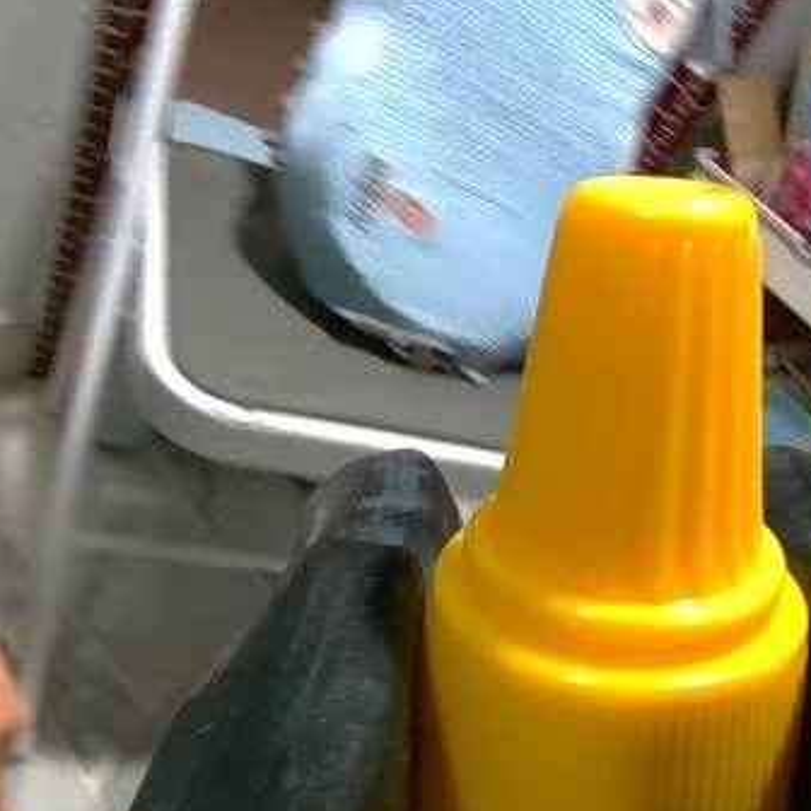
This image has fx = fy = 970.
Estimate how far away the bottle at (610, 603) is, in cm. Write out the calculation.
True size ~ 2.7 cm
Edge pixels: (428, 603), (802, 603)
Size in pixels = 802 - 428 = 374 px
Depth = focal length * true size / size in pixels = 970 * 2.7 / 374 = 7.0 cm
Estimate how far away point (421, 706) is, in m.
0.071
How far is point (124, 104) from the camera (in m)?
0.869
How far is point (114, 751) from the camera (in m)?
0.837
